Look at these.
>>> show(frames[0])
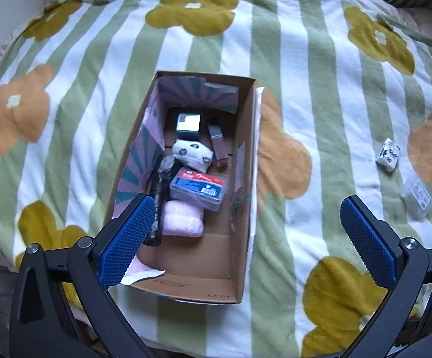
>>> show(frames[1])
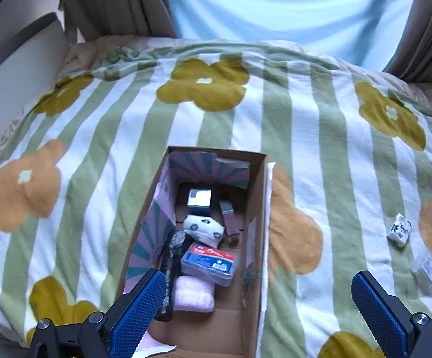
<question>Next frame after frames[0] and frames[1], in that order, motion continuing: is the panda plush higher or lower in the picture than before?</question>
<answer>Lower.</answer>
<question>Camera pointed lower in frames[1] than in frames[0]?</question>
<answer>No.</answer>
